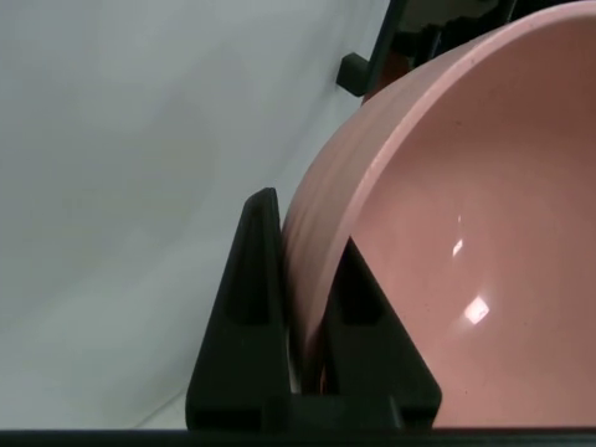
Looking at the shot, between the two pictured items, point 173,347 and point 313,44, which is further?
point 173,347

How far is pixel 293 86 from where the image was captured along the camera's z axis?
239 millimetres

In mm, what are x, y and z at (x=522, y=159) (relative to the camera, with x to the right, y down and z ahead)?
(81, -23, 156)

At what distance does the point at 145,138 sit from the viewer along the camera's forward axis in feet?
0.579

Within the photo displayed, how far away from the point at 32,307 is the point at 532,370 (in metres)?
0.227

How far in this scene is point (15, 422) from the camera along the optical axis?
9.92 inches

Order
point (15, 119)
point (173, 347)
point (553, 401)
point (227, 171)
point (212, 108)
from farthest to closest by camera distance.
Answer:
point (173, 347) → point (227, 171) → point (212, 108) → point (553, 401) → point (15, 119)

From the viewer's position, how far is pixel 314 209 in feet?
0.307

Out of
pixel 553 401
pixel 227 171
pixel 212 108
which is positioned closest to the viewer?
pixel 553 401

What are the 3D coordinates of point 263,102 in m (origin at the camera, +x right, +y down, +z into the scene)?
(-0.019, -0.067, 0.226)

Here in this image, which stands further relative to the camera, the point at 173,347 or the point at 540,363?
the point at 173,347

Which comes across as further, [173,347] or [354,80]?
[173,347]

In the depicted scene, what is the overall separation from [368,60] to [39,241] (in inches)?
9.04

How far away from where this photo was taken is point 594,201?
0.159m

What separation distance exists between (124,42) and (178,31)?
2.3cm

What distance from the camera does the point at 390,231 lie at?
158mm

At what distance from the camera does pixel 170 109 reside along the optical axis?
0.581 ft

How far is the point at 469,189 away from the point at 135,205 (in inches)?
6.00

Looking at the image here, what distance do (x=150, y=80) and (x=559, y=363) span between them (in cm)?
19.6

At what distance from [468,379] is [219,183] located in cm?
16.2

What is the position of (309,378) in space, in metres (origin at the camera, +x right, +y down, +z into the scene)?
(0.002, 0.030, 0.079)

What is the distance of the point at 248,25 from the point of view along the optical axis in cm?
18.1

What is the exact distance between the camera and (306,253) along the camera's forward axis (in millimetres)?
89
